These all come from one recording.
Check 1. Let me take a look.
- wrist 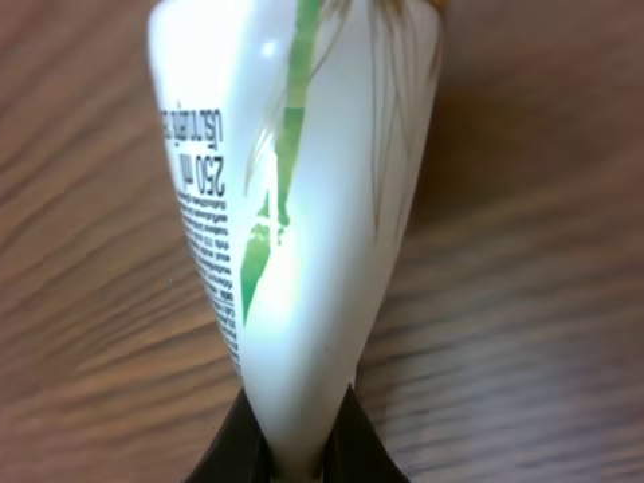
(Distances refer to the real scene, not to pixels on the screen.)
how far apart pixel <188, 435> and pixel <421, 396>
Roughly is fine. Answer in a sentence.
The segment joining pixel <188, 435> and pixel <421, 396> has a length of 82 millimetres.
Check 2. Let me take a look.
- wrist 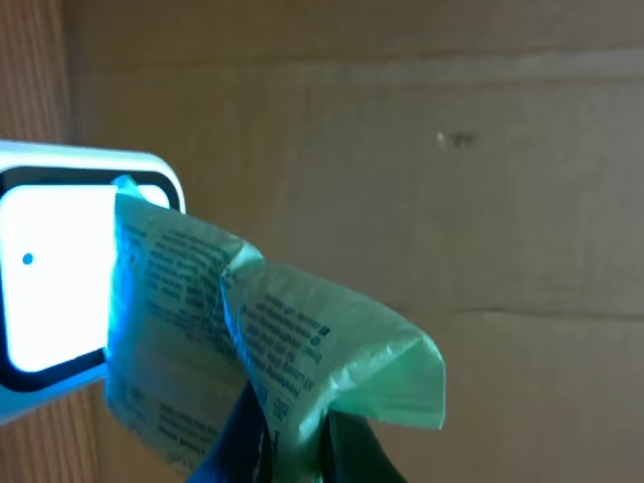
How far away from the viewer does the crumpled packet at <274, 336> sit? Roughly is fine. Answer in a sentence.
From the lens, the crumpled packet at <274, 336> is about 80 millimetres away.
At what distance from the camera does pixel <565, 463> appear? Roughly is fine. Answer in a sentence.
Measured from the camera, pixel <565, 463> is 262 millimetres away.
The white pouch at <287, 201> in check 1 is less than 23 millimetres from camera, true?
No.
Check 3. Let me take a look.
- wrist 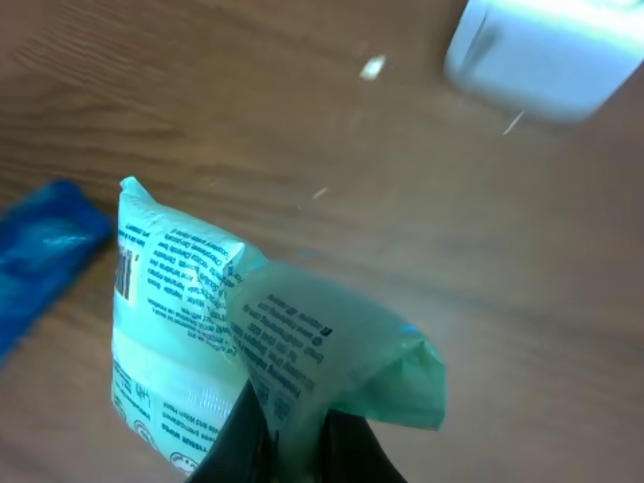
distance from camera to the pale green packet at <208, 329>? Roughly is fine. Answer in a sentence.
Judging by eye, the pale green packet at <208, 329> is 99 millimetres from the camera.
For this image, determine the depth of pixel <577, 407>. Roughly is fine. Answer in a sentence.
The estimated depth of pixel <577, 407> from the camera is 222 millimetres.
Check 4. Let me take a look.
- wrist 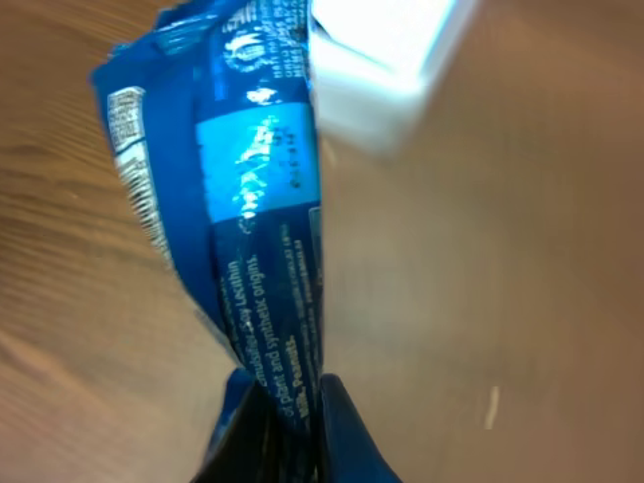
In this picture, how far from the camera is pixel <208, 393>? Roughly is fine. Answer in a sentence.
Seen from the camera, pixel <208, 393> lies at a depth of 267 millimetres.
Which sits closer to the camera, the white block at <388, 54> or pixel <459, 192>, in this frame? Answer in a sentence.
In this photo, of the white block at <388, 54> and pixel <459, 192>, the one closer to the camera is the white block at <388, 54>.
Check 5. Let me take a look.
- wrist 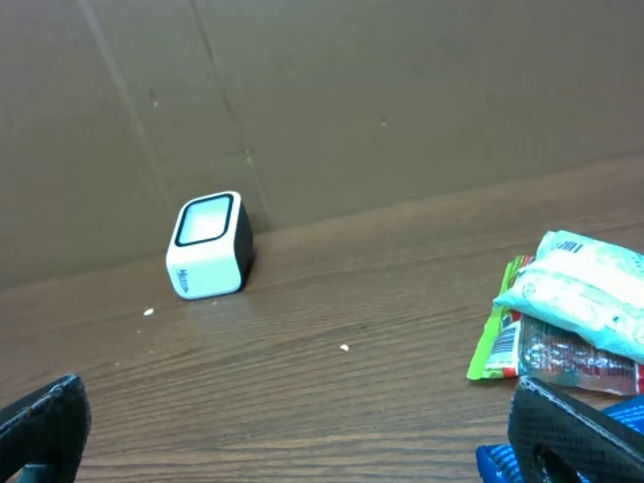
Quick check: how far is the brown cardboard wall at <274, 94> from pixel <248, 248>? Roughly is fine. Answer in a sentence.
The estimated distance from pixel <248, 248> to the brown cardboard wall at <274, 94> is 205 millimetres.
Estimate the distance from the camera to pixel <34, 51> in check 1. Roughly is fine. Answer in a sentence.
The distance from the camera to pixel <34, 51> in check 1 is 116 millimetres.
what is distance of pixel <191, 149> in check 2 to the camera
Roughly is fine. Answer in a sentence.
The z-distance from the camera to pixel <191, 149> in check 2 is 258 millimetres.
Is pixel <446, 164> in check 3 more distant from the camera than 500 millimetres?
No.
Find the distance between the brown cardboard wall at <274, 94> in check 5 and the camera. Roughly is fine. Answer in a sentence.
The distance between the camera and the brown cardboard wall at <274, 94> in check 5 comes out to 566 millimetres.
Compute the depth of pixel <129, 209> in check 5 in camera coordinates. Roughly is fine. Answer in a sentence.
The z-distance from the camera to pixel <129, 209> in check 5 is 665 millimetres.
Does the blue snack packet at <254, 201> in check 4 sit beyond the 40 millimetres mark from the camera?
Yes.
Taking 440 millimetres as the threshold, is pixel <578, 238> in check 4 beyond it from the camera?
No.
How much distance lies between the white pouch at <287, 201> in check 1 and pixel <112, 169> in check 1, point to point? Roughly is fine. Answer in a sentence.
A string stretched from the white pouch at <287, 201> in check 1 to pixel <112, 169> in check 1 would measure 90 millimetres.
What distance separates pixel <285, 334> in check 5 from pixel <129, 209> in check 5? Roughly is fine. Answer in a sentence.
Pixel <285, 334> in check 5 and pixel <129, 209> in check 5 are 387 millimetres apart.
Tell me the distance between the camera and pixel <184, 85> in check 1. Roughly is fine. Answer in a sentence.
The photo places pixel <184, 85> in check 1 at a depth of 61 millimetres.
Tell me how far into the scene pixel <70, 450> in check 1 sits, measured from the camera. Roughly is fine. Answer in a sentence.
Along the camera's viewing axis, pixel <70, 450> in check 1 is 162 millimetres out.
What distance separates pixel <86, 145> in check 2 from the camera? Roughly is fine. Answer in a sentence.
Pixel <86, 145> in check 2 lies at roughly 260 millimetres from the camera.
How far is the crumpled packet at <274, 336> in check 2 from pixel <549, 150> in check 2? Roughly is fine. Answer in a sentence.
From the crumpled packet at <274, 336> in check 2 to pixel <549, 150> in check 2 it is 222 millimetres.
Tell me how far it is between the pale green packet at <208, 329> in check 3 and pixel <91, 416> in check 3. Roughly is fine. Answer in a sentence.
The distance separating the pale green packet at <208, 329> in check 3 and pixel <91, 416> in check 3 is roughly 167 millimetres.
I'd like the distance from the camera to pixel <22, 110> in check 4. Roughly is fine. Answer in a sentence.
The z-distance from the camera to pixel <22, 110> in check 4 is 295 millimetres.
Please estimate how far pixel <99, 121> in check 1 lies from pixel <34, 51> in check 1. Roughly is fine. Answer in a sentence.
Measured point to point, pixel <99, 121> in check 1 and pixel <34, 51> in check 1 are 26 millimetres apart.
